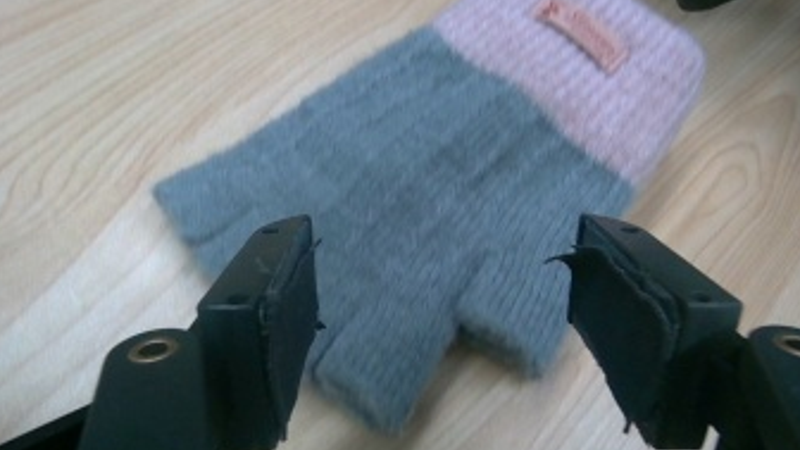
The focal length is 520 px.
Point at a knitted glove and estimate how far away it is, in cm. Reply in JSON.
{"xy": [444, 165], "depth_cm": 14.9}
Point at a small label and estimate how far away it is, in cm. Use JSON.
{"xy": [558, 10], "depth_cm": 15.6}
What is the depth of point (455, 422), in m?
0.14
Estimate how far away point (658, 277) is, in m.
0.08
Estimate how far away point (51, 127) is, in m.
0.17
